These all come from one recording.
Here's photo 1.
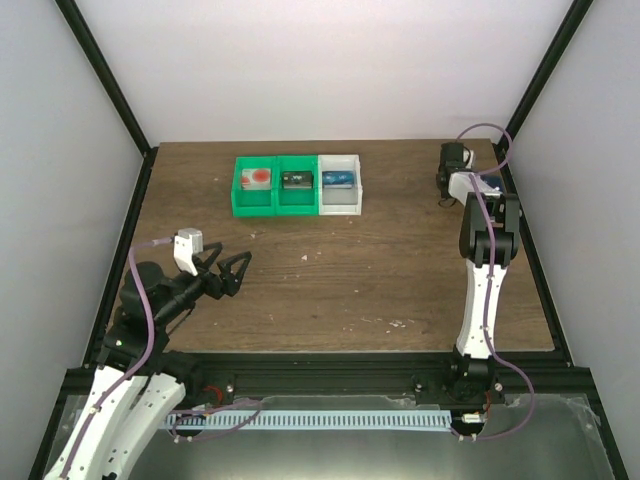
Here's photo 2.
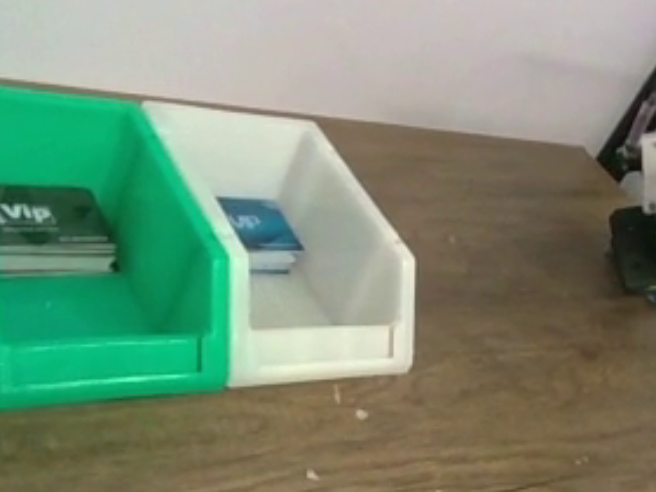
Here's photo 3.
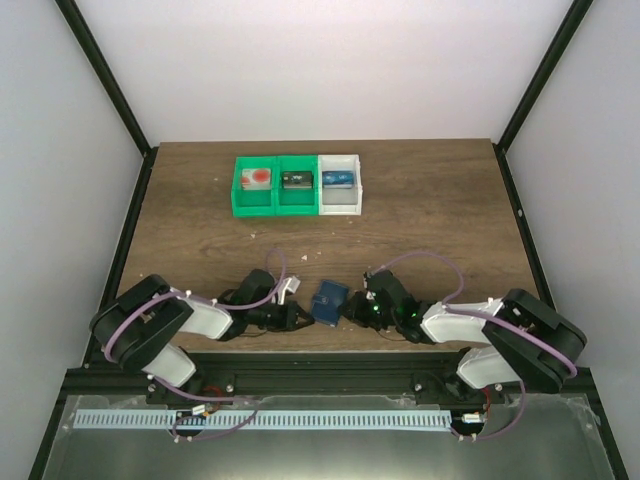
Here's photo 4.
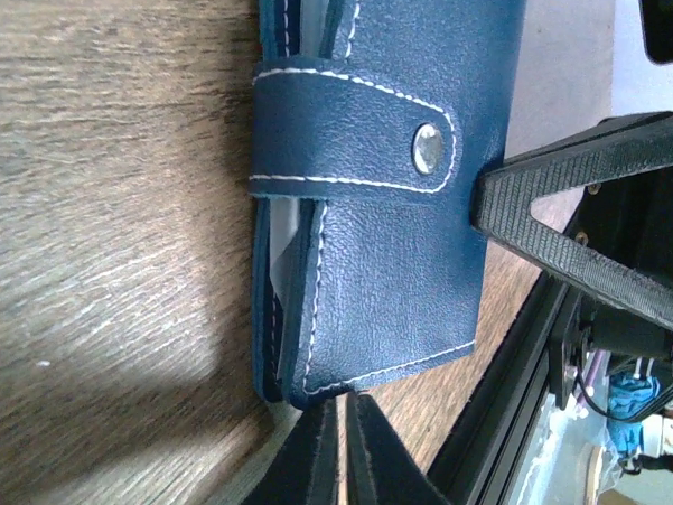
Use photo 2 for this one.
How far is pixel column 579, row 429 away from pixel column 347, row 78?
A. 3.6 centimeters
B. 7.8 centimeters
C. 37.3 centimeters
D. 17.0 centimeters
C. 37.3 centimeters
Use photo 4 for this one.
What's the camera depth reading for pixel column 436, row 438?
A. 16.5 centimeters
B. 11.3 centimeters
A. 16.5 centimeters
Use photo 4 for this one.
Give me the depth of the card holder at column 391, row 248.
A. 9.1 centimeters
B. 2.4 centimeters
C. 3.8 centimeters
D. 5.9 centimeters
A. 9.1 centimeters
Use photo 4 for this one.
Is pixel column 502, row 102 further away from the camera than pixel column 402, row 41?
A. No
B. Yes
B. Yes
